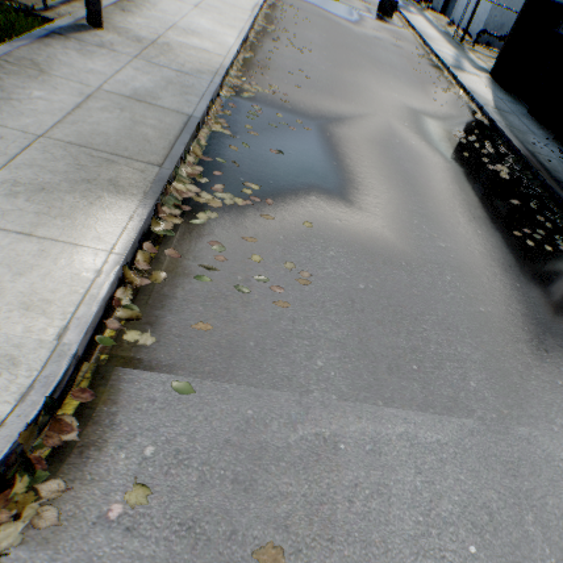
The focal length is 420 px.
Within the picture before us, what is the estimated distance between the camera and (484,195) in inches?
333

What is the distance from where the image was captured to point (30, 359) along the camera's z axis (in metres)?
3.21

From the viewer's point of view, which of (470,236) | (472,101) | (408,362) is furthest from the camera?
(472,101)

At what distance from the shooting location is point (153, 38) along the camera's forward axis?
9.76 m

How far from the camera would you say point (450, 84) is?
16146 mm

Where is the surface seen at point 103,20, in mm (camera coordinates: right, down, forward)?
(-3286, -4874, 9266)

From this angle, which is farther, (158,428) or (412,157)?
(412,157)

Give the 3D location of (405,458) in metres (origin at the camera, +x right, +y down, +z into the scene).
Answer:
(1.06, 1.51, 3.33)

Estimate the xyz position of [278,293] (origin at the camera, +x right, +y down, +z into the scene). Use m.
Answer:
(-0.01, 0.16, 4.66)

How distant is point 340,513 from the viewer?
2870 mm

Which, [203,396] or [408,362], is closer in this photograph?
[203,396]

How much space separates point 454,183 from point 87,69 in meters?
6.74

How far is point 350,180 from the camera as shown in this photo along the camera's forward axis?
7366 mm

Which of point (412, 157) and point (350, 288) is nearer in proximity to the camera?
point (350, 288)

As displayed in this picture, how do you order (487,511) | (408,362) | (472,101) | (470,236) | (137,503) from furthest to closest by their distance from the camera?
(472,101) > (470,236) > (408,362) > (487,511) > (137,503)

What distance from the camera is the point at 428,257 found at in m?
6.01

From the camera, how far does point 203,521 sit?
2.69 meters

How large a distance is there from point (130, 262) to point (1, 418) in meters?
2.01

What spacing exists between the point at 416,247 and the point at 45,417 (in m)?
4.99

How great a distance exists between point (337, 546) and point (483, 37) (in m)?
31.9

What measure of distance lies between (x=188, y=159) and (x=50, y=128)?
5.31ft

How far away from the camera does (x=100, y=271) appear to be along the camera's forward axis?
13.3 ft

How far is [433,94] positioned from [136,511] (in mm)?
14993
